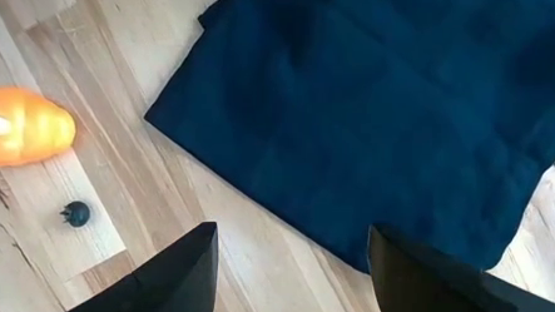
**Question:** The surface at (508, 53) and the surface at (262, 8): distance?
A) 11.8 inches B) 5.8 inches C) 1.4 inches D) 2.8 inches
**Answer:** B) 5.8 inches

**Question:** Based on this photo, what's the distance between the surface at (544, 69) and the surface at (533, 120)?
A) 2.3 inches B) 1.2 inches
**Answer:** B) 1.2 inches

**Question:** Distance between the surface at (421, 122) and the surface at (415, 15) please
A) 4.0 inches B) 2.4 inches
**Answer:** B) 2.4 inches

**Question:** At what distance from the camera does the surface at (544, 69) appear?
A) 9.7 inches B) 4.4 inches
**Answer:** A) 9.7 inches

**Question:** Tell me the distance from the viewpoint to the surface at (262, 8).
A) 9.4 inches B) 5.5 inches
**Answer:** A) 9.4 inches

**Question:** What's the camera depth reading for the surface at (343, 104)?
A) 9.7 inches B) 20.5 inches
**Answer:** A) 9.7 inches

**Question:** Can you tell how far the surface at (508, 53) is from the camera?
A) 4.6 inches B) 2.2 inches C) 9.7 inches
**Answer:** C) 9.7 inches

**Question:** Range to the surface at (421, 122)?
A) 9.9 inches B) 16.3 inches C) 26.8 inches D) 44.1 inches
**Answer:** A) 9.9 inches

